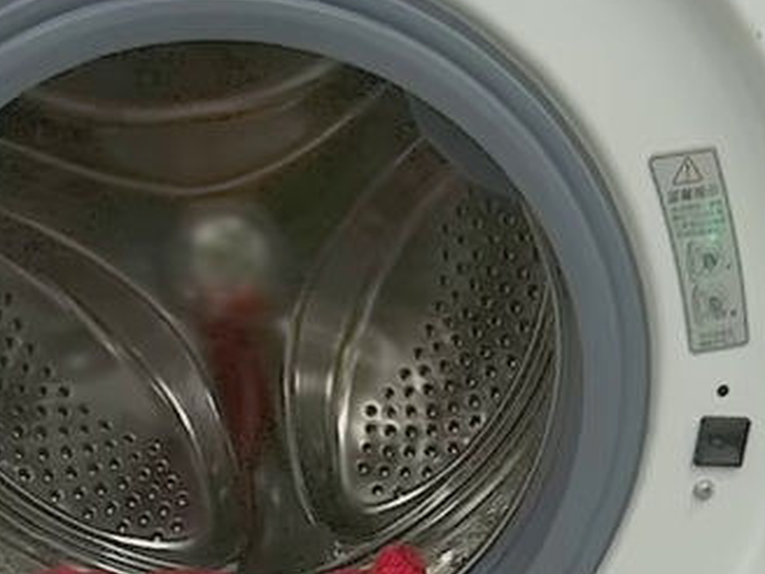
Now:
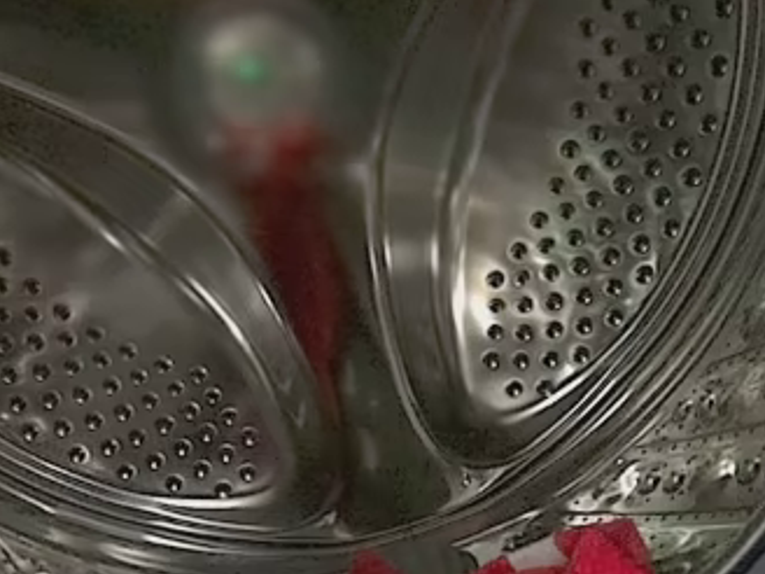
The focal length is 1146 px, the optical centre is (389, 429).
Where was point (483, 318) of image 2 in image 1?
[360, 437]
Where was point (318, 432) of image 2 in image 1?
[234, 505]
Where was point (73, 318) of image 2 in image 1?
[71, 397]
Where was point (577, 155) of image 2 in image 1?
[434, 334]
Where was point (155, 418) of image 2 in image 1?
[116, 476]
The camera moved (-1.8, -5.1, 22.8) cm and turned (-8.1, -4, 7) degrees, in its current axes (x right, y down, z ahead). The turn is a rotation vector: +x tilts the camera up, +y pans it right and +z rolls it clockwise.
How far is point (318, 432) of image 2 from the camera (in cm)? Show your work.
In image 1: (234, 505)
Lens distortion: small
Corrected for the turn = (234, 505) rotated by (8.1, 4, -7) degrees = (315, 356)
Shift in y = 356 − 432 = -76 px
Pixels from centre = 356 − 429 = -73 px
Depth = (focal length × move down − pixels from centre × move ahead) ÷ shift = (1146 × (-5.1) − (-73) × 22.8) ÷ (-76) = (-5844.6 − (-1664.4)) ÷ (-76) = -4180.2 ÷ (-76) = 55.0 cm
